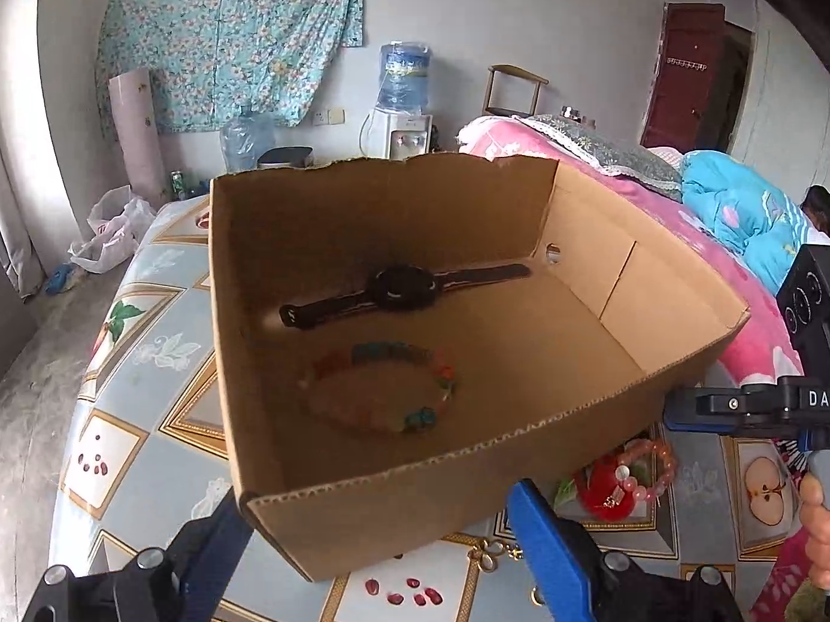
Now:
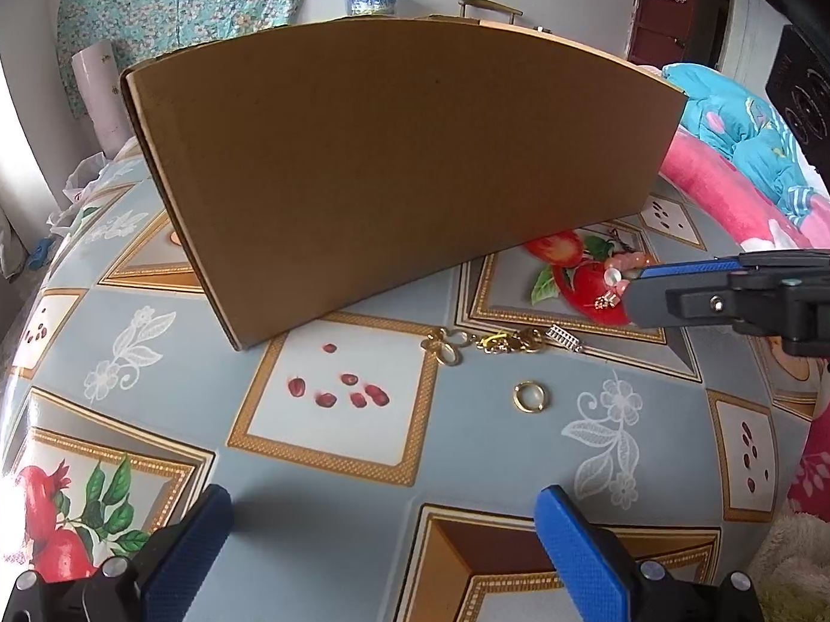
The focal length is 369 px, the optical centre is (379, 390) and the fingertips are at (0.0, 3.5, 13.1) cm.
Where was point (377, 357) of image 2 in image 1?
[434, 564]
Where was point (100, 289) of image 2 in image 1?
[162, 438]
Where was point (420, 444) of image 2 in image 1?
out of view
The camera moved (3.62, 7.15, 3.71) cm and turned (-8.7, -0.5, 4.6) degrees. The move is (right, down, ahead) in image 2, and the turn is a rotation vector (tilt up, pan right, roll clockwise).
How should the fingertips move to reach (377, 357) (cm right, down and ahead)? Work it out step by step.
Same point in image 1: (434, 564)
Lens distortion: too large to triangulate
Depth by eye ≈ 14.5 cm
Right of the camera = (x - centre x) · depth / focal length = (377 - 379) · 14.5 / 369 = -0.1 cm
Down from the camera = (y - centre y) · depth / focal length = (357 - 390) · 14.5 / 369 = -1.3 cm
From the fingertips = (right, down, depth) - fingertips = (-0.1, -1.3, 14.5) - (0.0, 3.5, 13.1) = (-0.1, -4.8, 1.4) cm
Is that point where the fingertips would close? no
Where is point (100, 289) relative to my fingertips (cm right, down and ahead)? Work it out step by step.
Same point in image 1: (162, 438)
Lens distortion: too large to triangulate
Depth by eye ≈ 17.2 cm
Right of the camera ≈ -17.1 cm
Down from the camera ≈ -6.2 cm
From the fingertips = (right, down, depth) - fingertips = (-17.1, -6.2, 17.2) - (0.0, 3.5, 13.1) = (-17.1, -9.7, 4.1) cm
Is that point where the fingertips would close? no
